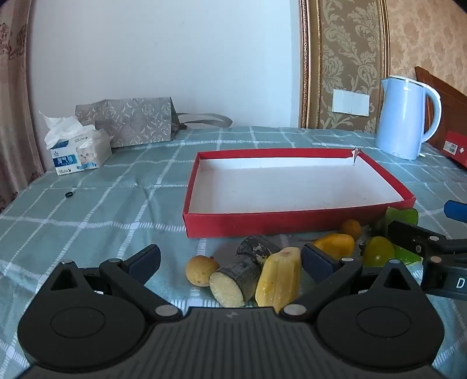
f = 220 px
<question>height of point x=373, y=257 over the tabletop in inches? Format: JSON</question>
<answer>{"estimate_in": 0.8}</answer>
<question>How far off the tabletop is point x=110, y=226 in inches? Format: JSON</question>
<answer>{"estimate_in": 0.0}</answer>
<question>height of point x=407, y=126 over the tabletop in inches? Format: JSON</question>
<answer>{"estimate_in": 3.6}</answer>
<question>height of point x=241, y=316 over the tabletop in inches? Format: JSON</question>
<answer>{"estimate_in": 4.0}</answer>
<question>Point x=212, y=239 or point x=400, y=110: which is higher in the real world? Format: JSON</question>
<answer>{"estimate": "point x=400, y=110"}</answer>
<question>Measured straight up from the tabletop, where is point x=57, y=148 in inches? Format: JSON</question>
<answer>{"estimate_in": 2.6}</answer>
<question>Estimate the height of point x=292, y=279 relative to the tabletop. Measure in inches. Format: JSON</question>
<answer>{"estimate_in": 1.5}</answer>
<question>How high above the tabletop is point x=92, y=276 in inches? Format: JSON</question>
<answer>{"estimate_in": 3.6}</answer>
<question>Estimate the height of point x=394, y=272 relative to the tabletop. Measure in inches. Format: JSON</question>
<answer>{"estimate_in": 3.8}</answer>
